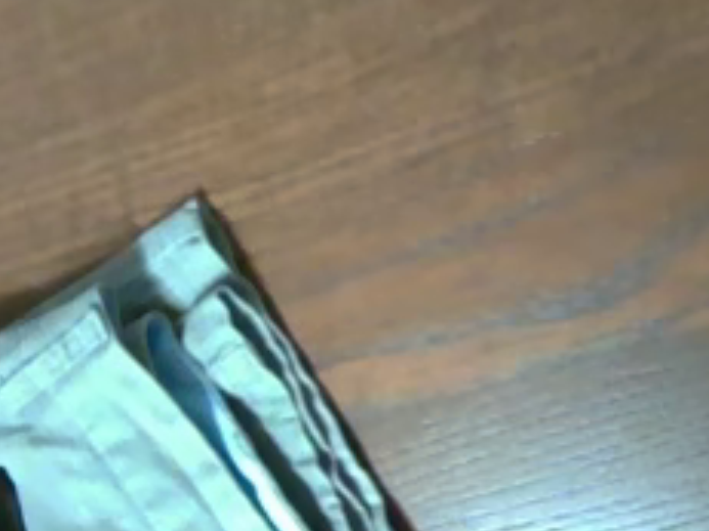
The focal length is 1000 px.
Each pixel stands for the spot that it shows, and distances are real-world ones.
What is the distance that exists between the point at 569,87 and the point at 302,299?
0.375ft

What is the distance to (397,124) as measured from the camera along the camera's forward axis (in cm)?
32.7

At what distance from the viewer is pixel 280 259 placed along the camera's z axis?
346 millimetres

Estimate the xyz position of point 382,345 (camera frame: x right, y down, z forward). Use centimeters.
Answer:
(1.0, 2.6, 33.5)

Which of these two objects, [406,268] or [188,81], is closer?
[406,268]

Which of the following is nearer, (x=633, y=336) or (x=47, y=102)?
(x=633, y=336)

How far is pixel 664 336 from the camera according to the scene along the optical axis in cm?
30.0

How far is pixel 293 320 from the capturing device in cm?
34.6

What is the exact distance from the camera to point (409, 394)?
0.333 m

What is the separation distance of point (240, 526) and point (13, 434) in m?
0.094

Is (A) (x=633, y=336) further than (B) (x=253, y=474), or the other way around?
(B) (x=253, y=474)

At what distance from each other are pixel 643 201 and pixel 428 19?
0.299 ft

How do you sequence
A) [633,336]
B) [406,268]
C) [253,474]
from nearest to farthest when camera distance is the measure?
[633,336]
[406,268]
[253,474]

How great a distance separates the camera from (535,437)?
1.044ft

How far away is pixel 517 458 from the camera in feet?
1.054

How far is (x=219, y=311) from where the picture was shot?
354 mm

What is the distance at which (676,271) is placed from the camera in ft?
0.976

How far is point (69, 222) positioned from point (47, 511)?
0.105 m

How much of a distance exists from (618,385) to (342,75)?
13.5 centimetres

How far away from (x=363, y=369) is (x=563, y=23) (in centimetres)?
13.1

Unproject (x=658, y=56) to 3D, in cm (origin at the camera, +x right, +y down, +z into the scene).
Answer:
(9.4, -6.4, 29.4)

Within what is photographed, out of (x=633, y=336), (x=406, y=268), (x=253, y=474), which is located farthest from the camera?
(x=253, y=474)

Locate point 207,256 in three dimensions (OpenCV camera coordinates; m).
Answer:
(-0.049, -0.004, 0.355)
